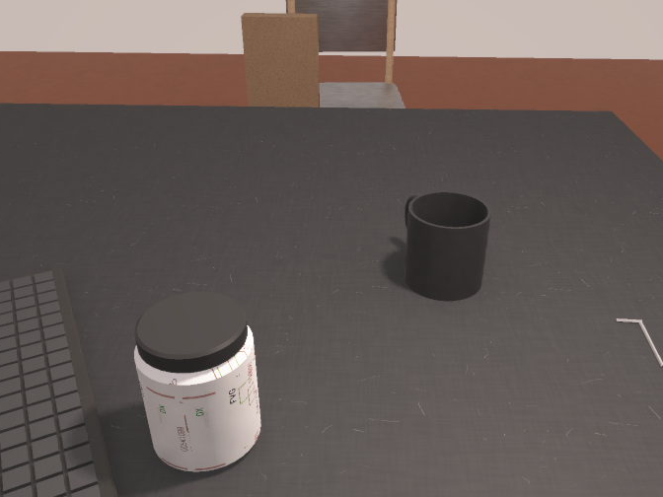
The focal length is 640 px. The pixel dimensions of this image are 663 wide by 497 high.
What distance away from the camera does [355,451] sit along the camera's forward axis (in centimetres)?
45.6

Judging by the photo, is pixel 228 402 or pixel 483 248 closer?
pixel 228 402

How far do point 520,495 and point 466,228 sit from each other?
0.24 m

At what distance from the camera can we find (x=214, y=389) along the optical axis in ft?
1.32

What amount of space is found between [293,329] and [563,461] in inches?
9.91

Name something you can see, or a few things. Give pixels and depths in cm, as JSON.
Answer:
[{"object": "mug", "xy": [446, 249], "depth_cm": 58.4}, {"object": "hex key", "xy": [646, 334], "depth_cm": 56.0}, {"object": "jar", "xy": [198, 380], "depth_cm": 39.7}]

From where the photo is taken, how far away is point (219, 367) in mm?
403

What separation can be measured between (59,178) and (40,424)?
48.5 cm

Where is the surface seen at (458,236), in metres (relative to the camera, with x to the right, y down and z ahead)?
(0.116, -0.011, 0.576)

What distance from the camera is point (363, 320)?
0.59 meters

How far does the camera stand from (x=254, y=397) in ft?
1.45

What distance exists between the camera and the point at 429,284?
1.997 feet

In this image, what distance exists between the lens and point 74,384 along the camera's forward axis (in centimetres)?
49.6

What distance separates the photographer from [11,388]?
49.4 centimetres

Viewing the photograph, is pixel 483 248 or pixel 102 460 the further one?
pixel 483 248

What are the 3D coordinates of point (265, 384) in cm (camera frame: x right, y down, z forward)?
(-5.3, 11.0, 51.7)

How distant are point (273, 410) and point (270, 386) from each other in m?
0.03

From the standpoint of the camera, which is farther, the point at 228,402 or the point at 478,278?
the point at 478,278
